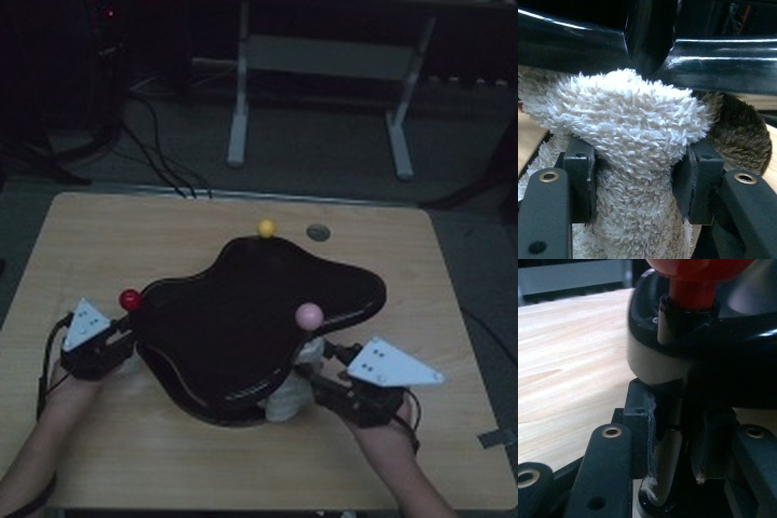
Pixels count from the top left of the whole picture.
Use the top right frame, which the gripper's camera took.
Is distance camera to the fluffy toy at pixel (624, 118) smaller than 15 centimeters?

yes

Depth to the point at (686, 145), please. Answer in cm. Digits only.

8.6

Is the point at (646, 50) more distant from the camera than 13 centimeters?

no

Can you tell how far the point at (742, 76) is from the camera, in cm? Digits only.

7.9

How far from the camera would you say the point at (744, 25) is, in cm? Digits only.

189.5

